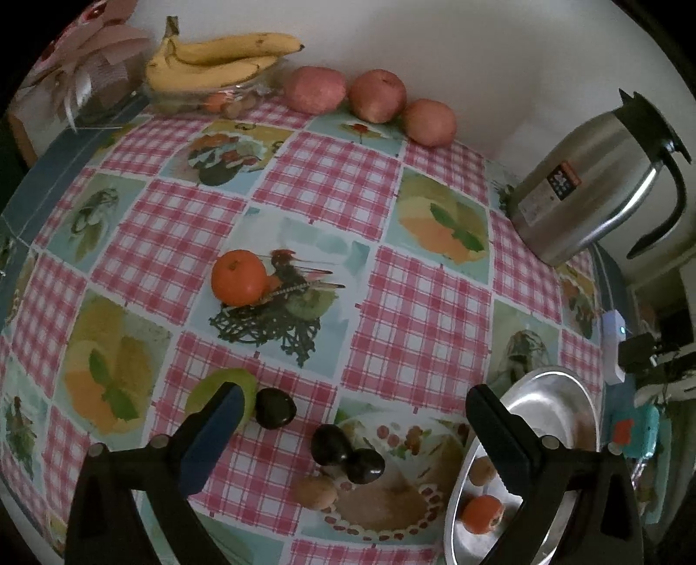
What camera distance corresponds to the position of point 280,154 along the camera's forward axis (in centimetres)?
23.8

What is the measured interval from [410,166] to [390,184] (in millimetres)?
50

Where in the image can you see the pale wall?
(479, 52)

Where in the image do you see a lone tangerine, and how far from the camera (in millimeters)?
(238, 278), 161 millimeters

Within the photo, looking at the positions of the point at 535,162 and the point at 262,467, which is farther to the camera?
the point at 535,162

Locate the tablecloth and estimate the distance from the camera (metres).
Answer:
(313, 183), 0.234 metres

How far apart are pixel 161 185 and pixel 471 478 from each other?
39.0 cm

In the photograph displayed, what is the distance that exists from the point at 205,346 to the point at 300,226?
4.87 inches

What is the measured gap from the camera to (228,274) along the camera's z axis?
159 mm

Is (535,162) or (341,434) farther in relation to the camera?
(535,162)

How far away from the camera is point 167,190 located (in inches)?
7.83

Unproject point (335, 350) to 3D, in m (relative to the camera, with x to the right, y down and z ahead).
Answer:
(-0.013, 0.032, 0.190)

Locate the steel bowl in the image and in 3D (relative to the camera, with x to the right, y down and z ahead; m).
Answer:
(566, 391), at (0.226, 0.091, 0.205)

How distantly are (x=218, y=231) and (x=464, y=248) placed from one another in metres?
0.232

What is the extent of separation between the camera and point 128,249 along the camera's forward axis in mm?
173

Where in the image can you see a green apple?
[206,388]

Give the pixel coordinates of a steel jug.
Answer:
[596,183]

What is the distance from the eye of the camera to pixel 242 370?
0.487 feet

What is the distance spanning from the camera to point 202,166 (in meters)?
0.214

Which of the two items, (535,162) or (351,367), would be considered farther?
(535,162)

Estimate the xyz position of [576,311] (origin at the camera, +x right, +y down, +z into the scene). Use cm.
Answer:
(30.7, 0.8, 27.3)

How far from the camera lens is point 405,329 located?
0.207 m

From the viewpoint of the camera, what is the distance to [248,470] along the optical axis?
0.148m
